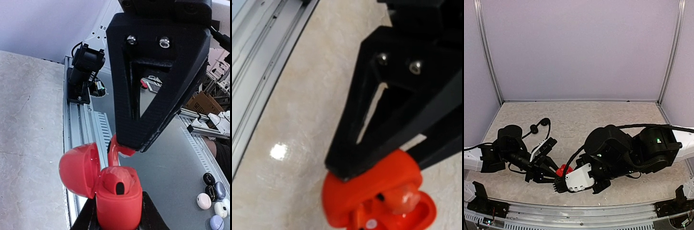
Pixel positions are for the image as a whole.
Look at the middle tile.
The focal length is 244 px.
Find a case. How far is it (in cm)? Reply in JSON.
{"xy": [371, 196], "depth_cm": 10.0}
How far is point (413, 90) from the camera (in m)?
0.12
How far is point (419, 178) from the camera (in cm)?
10.4
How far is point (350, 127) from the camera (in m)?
0.12
